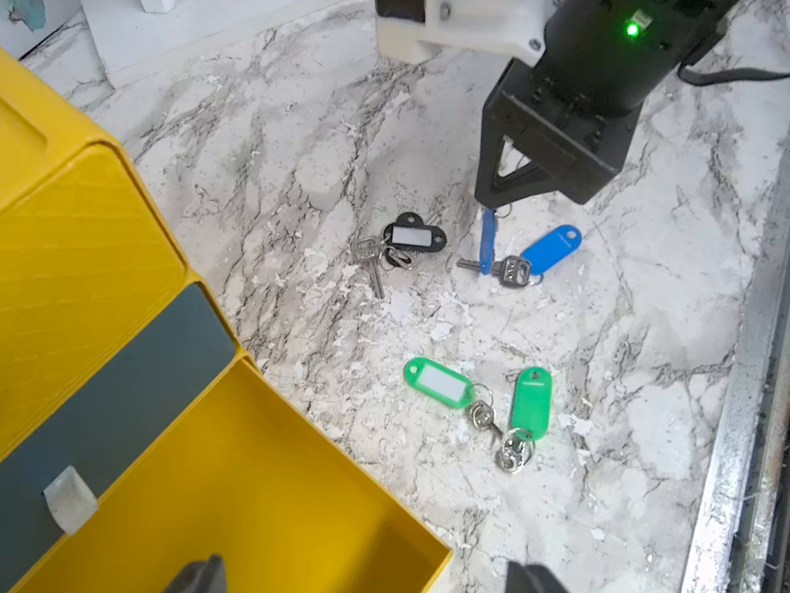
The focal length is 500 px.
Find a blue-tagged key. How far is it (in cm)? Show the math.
Pixel: (557, 246)
Endpoints: (530, 264), (578, 230)
Apparent size = √((578 - 530)² + (264 - 230)²) = 59 px
Real size ≈ 4.1 cm
Distance from the camera = focal length × real size / apparent size = 500 × 4.1 / 59 = 34.7 cm
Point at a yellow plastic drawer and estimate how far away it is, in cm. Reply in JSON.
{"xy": [245, 490], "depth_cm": 30.8}
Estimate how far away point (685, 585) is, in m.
0.272
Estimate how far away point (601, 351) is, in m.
0.334
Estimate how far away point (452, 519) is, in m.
0.294
